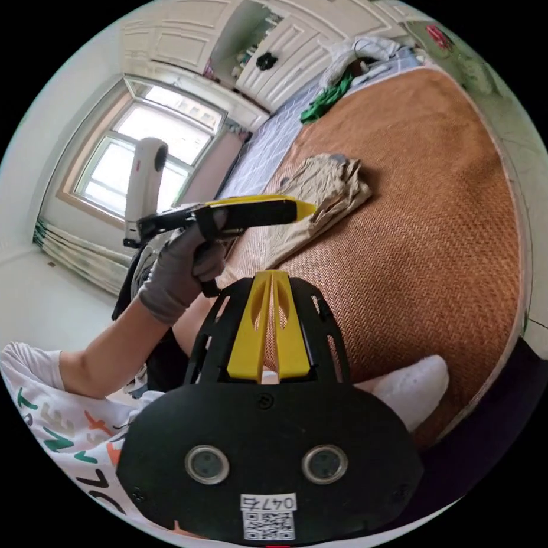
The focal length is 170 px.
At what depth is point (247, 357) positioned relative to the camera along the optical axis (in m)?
0.064

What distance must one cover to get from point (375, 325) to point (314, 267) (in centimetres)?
13.7

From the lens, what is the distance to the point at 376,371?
136mm

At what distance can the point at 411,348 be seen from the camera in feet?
0.385

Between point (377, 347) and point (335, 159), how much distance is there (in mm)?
376

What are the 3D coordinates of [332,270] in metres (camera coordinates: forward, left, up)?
(0.237, -0.087, 0.006)

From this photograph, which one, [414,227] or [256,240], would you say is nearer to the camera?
[414,227]

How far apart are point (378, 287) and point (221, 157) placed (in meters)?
2.443

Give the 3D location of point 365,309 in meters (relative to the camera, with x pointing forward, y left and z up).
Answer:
(0.175, -0.107, -0.042)

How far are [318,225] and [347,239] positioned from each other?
5.9cm

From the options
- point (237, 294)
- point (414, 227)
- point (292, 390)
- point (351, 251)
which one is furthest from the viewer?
point (351, 251)

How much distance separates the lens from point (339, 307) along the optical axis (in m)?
0.204

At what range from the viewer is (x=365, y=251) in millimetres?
205

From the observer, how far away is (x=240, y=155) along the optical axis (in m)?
1.831

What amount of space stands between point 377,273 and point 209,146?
254.5cm

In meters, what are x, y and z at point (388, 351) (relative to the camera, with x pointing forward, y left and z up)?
(0.135, -0.118, -0.080)

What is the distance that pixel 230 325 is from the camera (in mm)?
77

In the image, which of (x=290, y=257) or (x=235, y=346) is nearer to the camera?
(x=235, y=346)

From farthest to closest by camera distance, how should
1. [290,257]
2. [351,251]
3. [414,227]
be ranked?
1. [290,257]
2. [351,251]
3. [414,227]

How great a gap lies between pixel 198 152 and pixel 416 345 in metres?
2.771

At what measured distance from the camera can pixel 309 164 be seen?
1.288 feet

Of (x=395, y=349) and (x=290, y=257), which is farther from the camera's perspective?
(x=290, y=257)

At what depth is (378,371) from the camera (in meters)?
0.134
